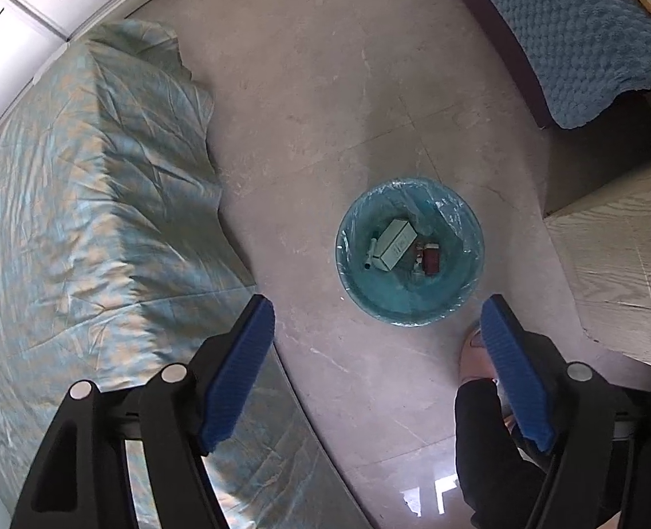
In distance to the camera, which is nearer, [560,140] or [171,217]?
[171,217]

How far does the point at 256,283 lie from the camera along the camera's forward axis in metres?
0.823

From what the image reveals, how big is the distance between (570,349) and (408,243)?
20.29 inches

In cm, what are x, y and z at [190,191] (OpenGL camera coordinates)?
(-29.2, 14.7, -71.1)

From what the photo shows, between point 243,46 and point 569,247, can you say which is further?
point 243,46

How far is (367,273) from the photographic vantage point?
69.5cm

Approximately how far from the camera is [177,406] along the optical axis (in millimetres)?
72

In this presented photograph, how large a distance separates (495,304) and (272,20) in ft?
3.542

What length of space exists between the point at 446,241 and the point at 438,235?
22mm

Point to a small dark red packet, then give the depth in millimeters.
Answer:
[429,259], 734 millimeters

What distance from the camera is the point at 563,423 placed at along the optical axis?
60mm

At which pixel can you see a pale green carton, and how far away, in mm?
[394,245], 738 mm

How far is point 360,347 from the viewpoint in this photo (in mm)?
825

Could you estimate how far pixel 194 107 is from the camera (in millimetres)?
771

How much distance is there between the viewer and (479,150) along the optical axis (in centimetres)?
76.1

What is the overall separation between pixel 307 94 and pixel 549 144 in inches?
25.37

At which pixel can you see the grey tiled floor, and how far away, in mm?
[319, 101], 836 mm

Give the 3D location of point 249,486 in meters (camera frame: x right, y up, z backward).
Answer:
(-0.138, -0.369, -0.495)

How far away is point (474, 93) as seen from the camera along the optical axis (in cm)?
75.8

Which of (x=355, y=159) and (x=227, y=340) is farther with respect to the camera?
(x=355, y=159)
